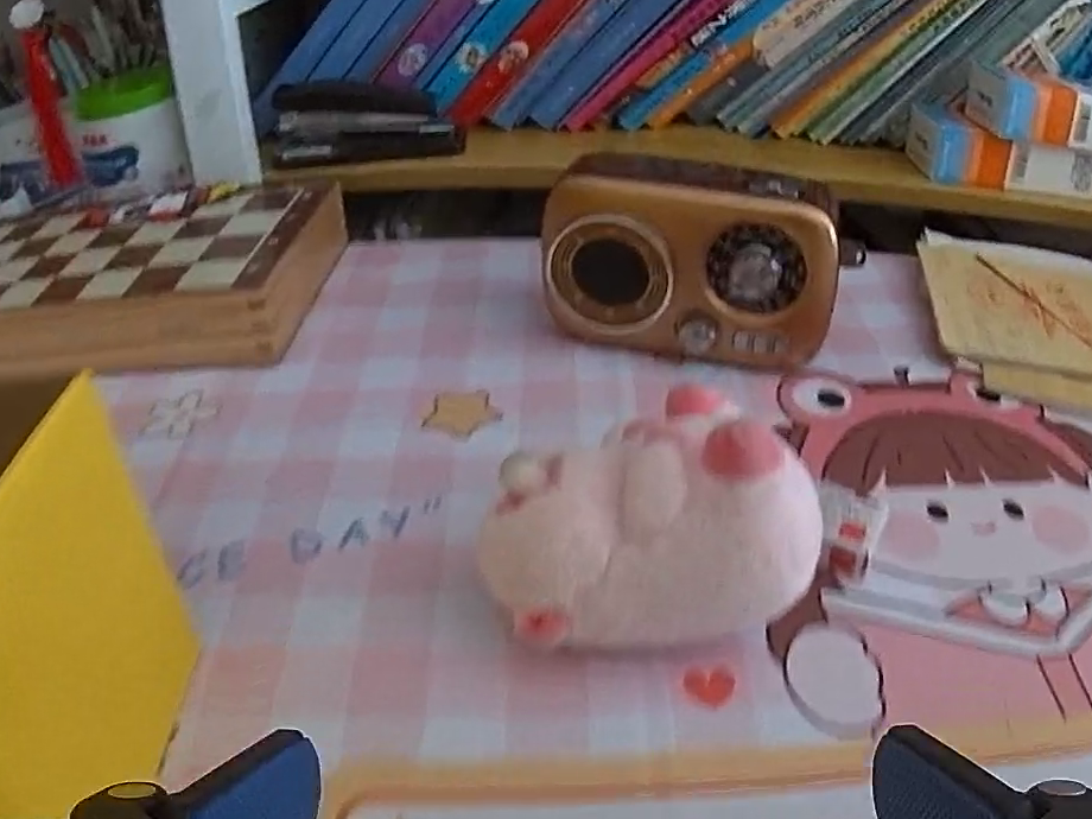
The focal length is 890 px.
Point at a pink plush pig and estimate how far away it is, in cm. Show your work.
Position in the image: (679, 531)
Edge pixels: (497, 599), (807, 470)
Size in pixels = √((807 - 497)² + (599 - 470)²) = 336 px
True size ≈ 10.2 cm
Distance = focal length × true size / size in pixels = 890 × 10.2 / 336 = 27.0 cm
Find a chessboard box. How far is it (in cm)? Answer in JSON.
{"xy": [243, 322], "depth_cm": 40.7}
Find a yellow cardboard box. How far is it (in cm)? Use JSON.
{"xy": [33, 680], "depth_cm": 18.9}
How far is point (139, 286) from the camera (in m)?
0.402
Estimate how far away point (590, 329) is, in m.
0.425
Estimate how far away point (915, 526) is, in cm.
34.4
